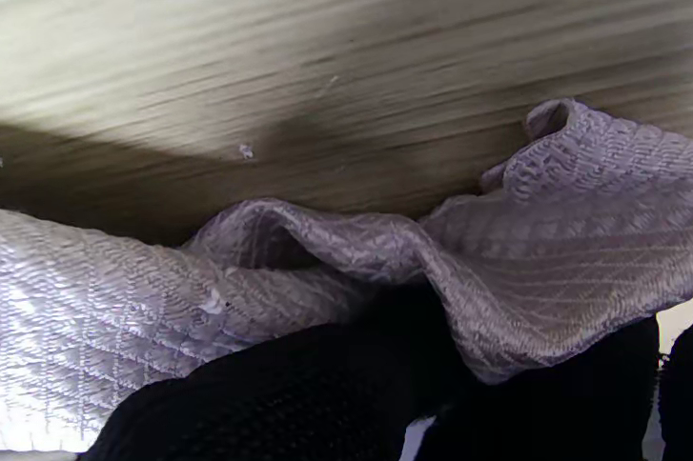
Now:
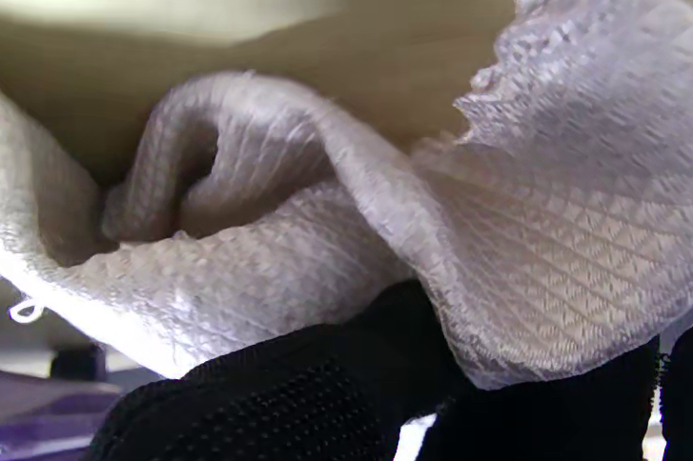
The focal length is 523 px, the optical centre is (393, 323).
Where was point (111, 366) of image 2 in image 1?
hidden
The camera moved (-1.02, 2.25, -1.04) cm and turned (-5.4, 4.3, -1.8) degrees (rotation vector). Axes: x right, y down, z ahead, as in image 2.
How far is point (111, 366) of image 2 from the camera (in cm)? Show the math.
In image 1: hidden, so can't triangulate
Depth by eye ≈ 36.6 cm
